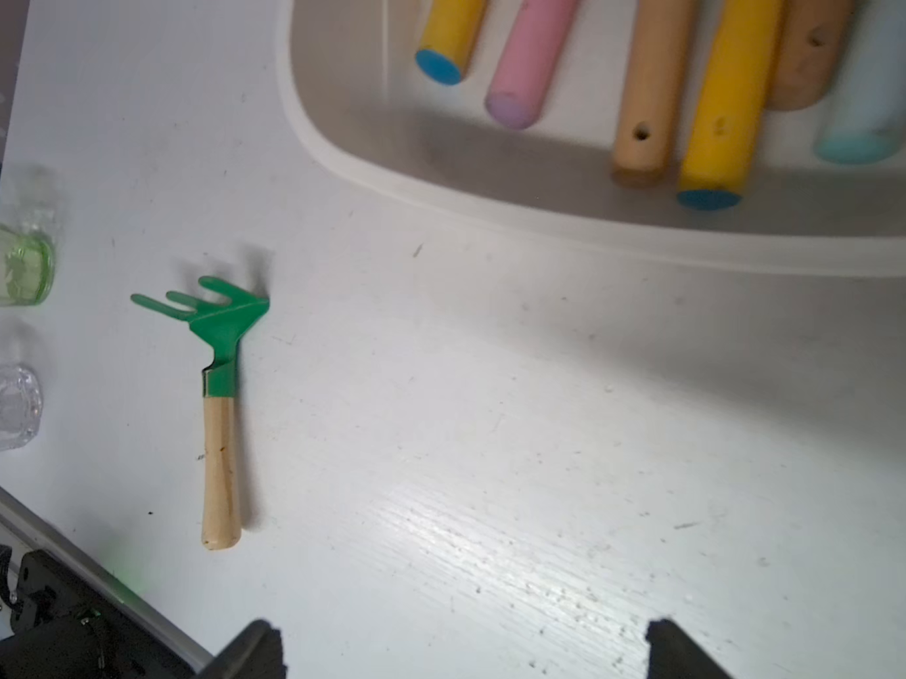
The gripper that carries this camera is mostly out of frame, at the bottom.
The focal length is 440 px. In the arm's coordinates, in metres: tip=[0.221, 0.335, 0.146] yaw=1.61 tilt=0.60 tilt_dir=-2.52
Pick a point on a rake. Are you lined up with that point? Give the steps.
Rake: pixel (220, 423)
Where the gripper would land if lowered vertically: (555, 506)
Offset right in the picture ≈ -0.207 m
Offset up in the picture ≈ 0.035 m
Picture right, in the arm's axes = (cos(yaw), sin(yaw)) = (cos(1.61), sin(1.61)) = (-0.039, 0.999)
Picture up, in the arm's axes = (-sin(yaw), cos(yaw)) = (-0.999, -0.039)
Move = offset right · picture right + offset up · picture up = -0.207 · (-0.039, 0.999) + 0.035 · (-0.999, -0.039) = (-0.027, -0.208) m
Target = tip + move = (0.221, 0.335) + (-0.027, -0.208) = (0.194, 0.127) m
Distance to move = √((-0.027)² + (-0.208)²) = 0.210 m
Lined up (within 0.02 m)? 0.210 ≥ 0.02, so no
